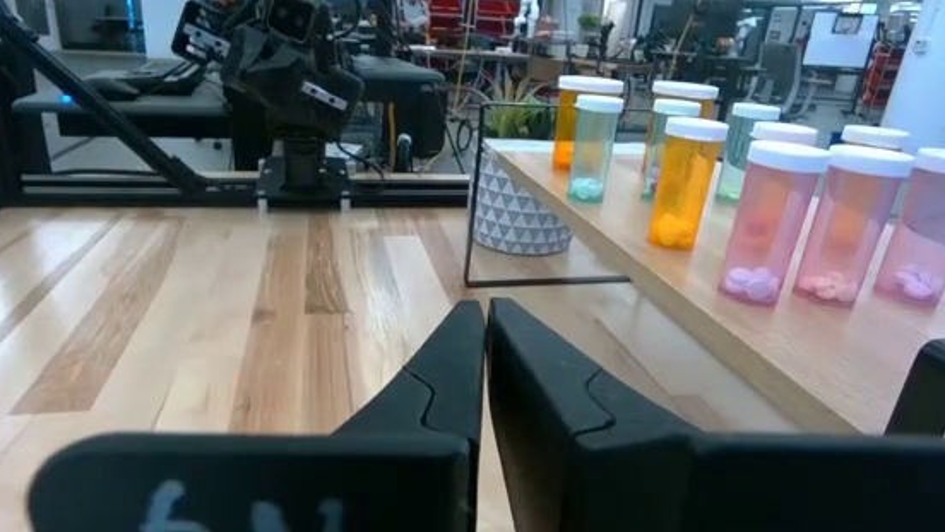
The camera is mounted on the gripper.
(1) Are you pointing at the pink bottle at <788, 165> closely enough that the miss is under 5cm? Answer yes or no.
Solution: No.
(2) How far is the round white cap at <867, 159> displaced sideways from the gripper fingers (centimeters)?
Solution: right by 15.1
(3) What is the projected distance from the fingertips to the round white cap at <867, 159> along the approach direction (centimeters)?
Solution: 10.5
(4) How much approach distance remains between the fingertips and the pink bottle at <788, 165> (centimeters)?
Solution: 9.9
